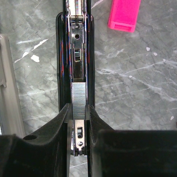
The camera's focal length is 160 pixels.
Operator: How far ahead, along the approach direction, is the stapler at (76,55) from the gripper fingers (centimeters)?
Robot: 2.9
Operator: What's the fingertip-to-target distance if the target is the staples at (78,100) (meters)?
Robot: 0.008
